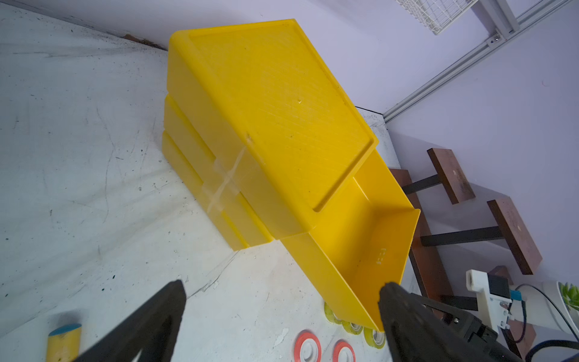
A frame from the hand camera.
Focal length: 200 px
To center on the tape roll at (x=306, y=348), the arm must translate right.
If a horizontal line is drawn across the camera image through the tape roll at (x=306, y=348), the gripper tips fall above it.
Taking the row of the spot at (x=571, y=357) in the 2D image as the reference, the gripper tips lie above it.
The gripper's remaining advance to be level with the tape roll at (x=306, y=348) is 13.4 centimetres.
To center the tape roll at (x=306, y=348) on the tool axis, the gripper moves 3.9 centimetres right and 33.2 centimetres down.
